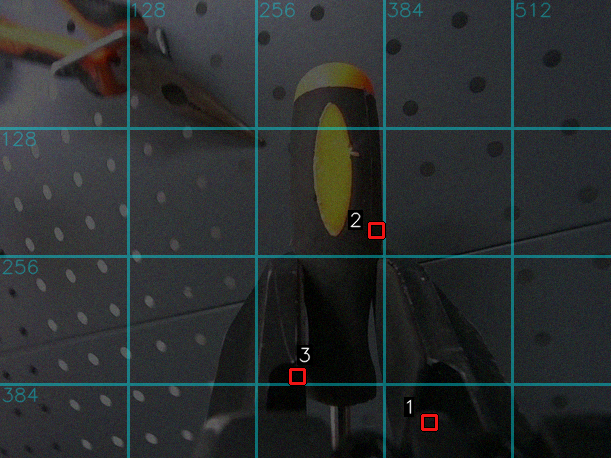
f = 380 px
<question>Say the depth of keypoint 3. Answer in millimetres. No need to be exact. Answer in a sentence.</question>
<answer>I'd say 64 mm.</answer>
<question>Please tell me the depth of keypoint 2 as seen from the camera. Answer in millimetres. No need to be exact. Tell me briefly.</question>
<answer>Roughly 92 mm from the viewpoint.</answer>
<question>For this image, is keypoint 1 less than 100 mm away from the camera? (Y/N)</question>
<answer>Y</answer>
